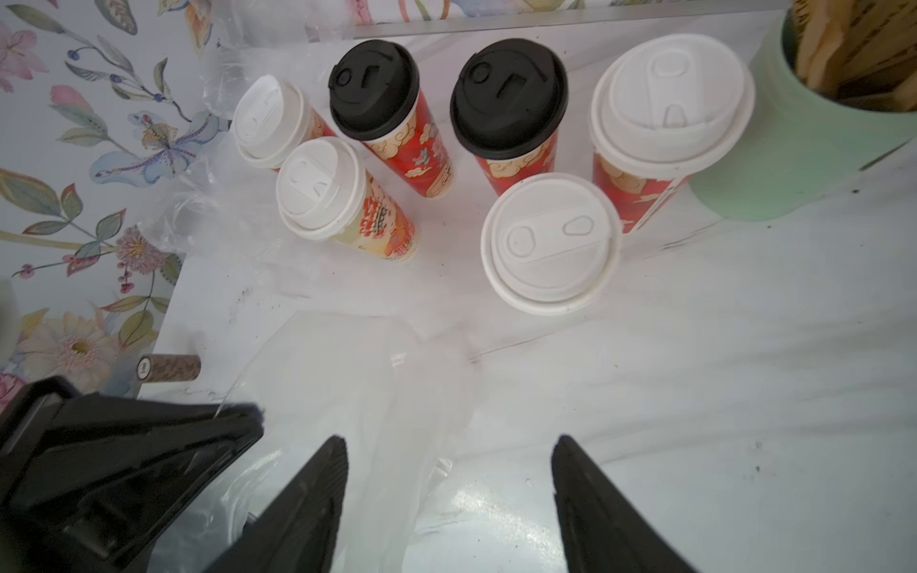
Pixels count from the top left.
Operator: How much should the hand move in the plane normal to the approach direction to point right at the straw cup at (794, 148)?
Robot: right by 0.241 m, up by 0.061 m
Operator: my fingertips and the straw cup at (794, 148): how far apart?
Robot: approximately 0.306 m
